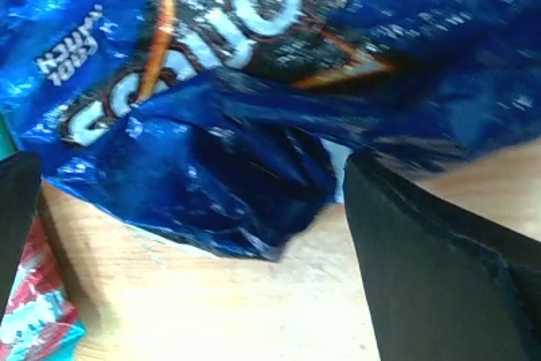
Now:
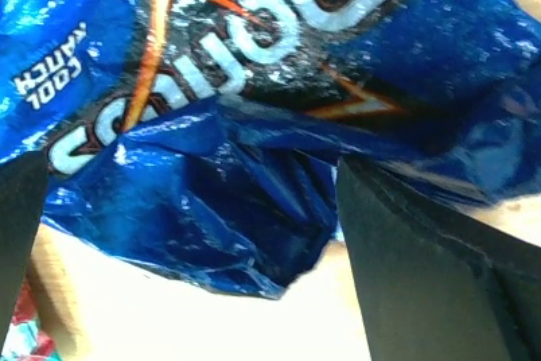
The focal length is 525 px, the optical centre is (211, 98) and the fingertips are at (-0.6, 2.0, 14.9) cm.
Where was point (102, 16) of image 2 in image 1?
out of view
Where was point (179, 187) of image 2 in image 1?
[187, 157]
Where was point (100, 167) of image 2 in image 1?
[113, 139]
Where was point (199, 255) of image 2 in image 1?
[204, 219]
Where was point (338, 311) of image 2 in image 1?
[338, 269]
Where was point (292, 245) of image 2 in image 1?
[291, 209]
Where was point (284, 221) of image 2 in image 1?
[284, 187]
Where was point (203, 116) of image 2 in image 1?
[204, 90]
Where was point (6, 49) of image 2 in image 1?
[30, 33]
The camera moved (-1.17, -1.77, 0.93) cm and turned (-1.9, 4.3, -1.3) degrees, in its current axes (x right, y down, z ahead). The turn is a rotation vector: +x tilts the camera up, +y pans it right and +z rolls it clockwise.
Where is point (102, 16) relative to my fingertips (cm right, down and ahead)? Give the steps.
Same point in image 1: out of view, so can't triangulate
Depth ≈ 19.2 cm
Right of the camera = (x − centre x) × depth / focal length = (102 − 211) × 19.2 / 525 = -4.0 cm
Down from the camera = (y − centre y) × depth / focal length = (16 − 98) × 19.2 / 525 = -3.0 cm
From the fingertips = (right, down, depth) − fingertips = (-4.0, -3.0, 19.2) − (-0.6, 2.0, 14.9) = (-3.4, -5.0, 4.3) cm
Between the fingers? no
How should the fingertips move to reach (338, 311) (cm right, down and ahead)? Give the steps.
Same point in image 1: (338, 269)
Lens distortion: small
Corrected for the turn = (338, 269) rotated by (1.9, -4.3, 1.3) degrees = (292, 250)
Parallax in y = 250 − 311 = -61 px
Pixels from centre = 250 − 98 = 152 px
Depth = (focal length × move down − pixels from centre × move ahead) / parallax = (525 × (-1.77) − 152 × 0.93) / (-61) = (-929.25 − 141.36) / (-61) = -1070.61 / (-61) = 17.6 cm
Right of the camera = (x − centre x) × depth / focal length = (338 − 211) × 17.6 / 525 = 4.3 cm
Down from the camera = (y − centre y) × depth / focal length = (311 − 98) × 17.6 / 525 = 7.1 cm
From the fingertips = (right, down, depth) − fingertips = (4.3, 7.1, 17.6) − (-0.6, 2.0, 14.9) = (4.9, 5.1, 2.7) cm
Between the fingers? no
